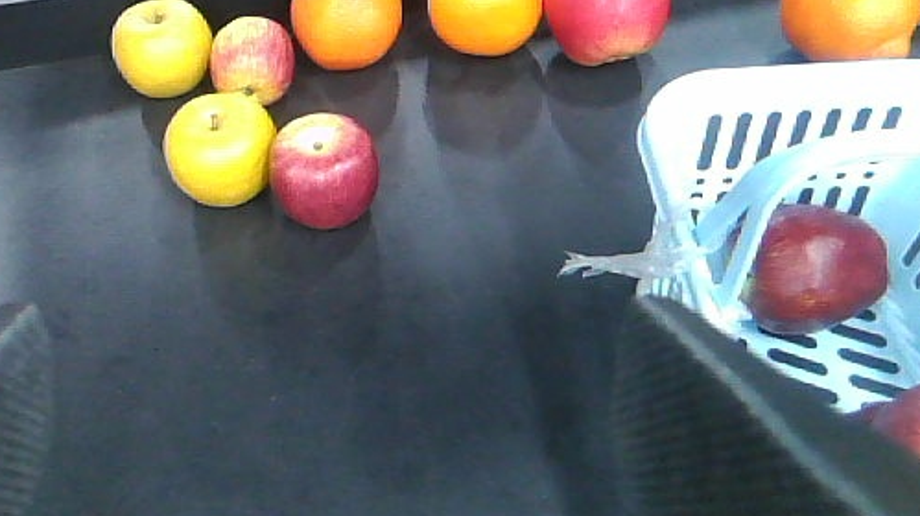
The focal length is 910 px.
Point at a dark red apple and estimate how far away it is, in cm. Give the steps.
Pixel: (819, 271)
Endpoints: (816, 205), (816, 330)
Span in the image = 330 - 205 = 125 px
Real span: about 7.1 cm
Distance = focal length * real span / span in the image = 910 * 7.1 / 125 = 51.7 cm
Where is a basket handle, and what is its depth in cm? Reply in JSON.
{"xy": [777, 172], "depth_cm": 38.6}
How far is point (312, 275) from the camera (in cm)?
61.5
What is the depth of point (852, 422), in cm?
8.4
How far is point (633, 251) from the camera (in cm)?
61.2
